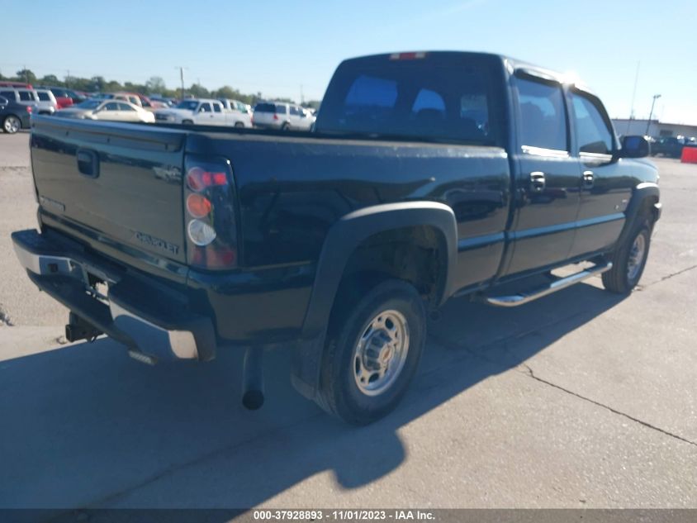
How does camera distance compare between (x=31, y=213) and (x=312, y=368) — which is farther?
(x=31, y=213)

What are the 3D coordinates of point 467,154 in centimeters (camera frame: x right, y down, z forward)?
(70, -64, 341)

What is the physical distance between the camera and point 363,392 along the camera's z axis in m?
3.27

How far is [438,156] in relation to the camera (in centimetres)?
322

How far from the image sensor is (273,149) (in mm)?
2435

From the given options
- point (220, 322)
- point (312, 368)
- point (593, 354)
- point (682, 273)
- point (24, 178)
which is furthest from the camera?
point (24, 178)

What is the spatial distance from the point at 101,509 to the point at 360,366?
4.78 feet

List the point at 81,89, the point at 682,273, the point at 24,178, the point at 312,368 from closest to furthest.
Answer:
1. the point at 312,368
2. the point at 682,273
3. the point at 24,178
4. the point at 81,89

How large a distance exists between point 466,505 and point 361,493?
50cm

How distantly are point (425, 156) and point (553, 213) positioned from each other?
1623mm

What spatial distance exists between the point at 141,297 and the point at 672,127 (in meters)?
76.3

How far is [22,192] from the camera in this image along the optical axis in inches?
369

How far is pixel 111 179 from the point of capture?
2773mm

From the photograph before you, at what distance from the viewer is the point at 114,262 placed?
2935mm

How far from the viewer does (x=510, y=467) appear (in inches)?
119

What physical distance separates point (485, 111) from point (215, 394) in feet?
8.60

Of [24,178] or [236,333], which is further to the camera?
[24,178]

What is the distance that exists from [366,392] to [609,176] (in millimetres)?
3199

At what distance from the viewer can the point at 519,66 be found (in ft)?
13.5

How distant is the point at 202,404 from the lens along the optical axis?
136 inches

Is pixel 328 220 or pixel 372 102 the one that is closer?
pixel 328 220

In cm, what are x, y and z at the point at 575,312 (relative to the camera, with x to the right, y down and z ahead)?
(220, 50, 559)

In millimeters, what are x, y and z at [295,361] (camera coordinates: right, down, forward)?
(-284, 532, 3074)
